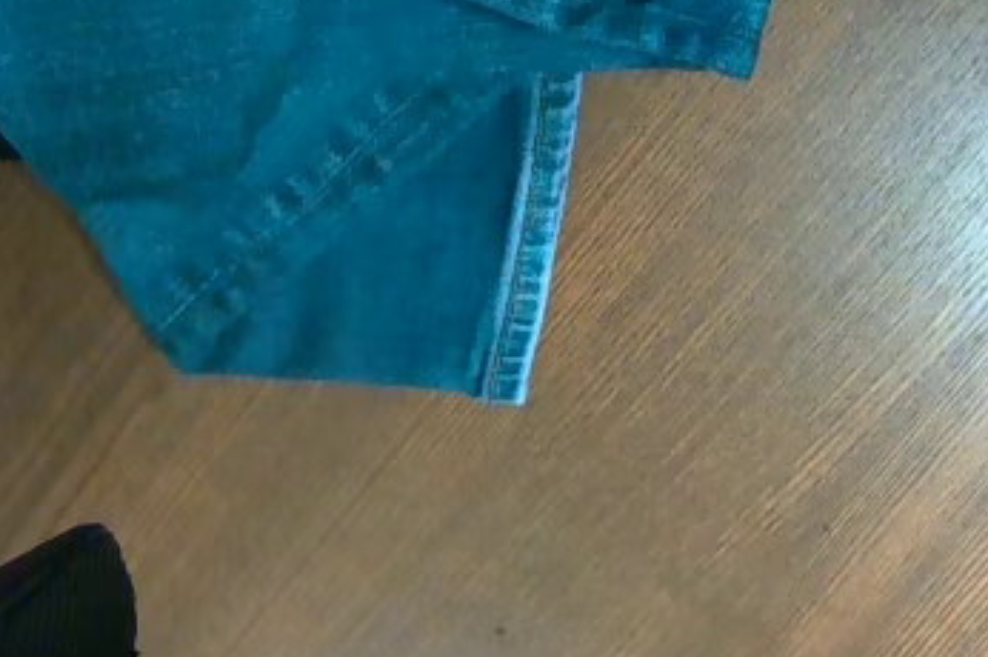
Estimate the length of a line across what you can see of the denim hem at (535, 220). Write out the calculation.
Real span ≈ 10.2 cm
Opposite edges: (501, 401), (563, 79)
Span in the image = √((563 - 501)² + (401 - 79)²) = 328 px
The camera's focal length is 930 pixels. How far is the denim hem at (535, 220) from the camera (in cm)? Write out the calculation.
Depth = focal length · real span / span in the image = 930 · 10.2 / 328 = 28.9 cm
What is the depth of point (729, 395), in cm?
30.2
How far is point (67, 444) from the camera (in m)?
0.30
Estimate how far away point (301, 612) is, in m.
0.32
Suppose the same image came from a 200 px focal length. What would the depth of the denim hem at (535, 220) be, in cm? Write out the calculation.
Depth = focal length · real span / span in the image = 200 · 10.2 / 328 = 6.2 cm
